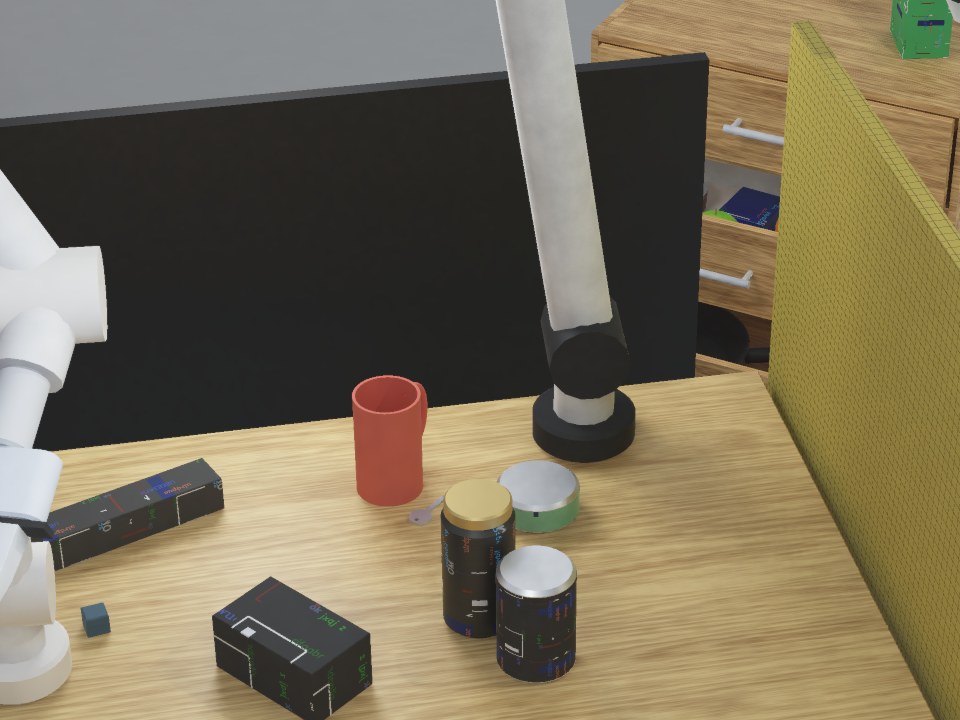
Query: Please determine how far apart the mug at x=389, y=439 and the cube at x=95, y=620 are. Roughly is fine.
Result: The mug at x=389, y=439 and the cube at x=95, y=620 sit about 0.3 m from each other.
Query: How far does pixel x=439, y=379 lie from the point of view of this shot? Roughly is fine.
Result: The camera sees pixel x=439, y=379 at a depth of 2.9 m.
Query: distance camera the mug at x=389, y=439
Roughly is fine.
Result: The depth at the mug at x=389, y=439 is 2.4 m.
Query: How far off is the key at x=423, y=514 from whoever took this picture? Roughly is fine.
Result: The key at x=423, y=514 sits 2.4 m from the camera.
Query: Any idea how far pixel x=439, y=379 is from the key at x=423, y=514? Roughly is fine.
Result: Measured in 3D, the distance from pixel x=439, y=379 to the key at x=423, y=514 is 0.5 m.
